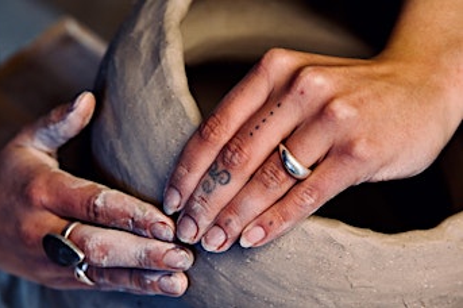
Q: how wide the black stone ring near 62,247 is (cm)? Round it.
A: about 2 centimetres
